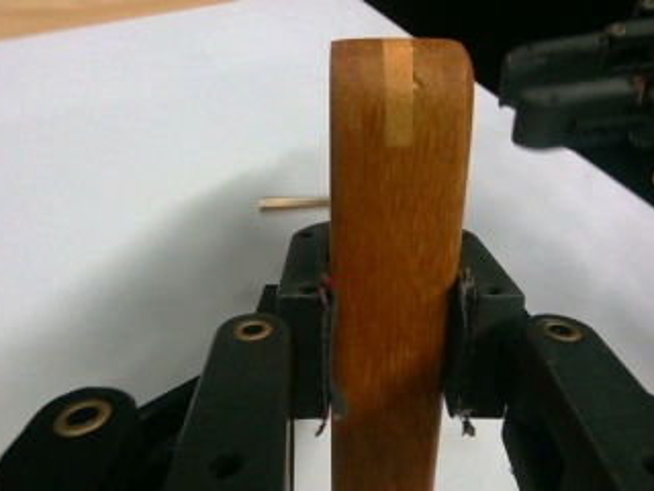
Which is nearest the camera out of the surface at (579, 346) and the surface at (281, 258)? surface at (579, 346)
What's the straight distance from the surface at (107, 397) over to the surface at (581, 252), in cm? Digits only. 36.7
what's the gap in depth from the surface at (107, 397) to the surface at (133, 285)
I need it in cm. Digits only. 16.3
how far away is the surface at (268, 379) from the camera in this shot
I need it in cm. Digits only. 6.3
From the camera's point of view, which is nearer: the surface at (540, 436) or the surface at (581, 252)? surface at (540, 436)
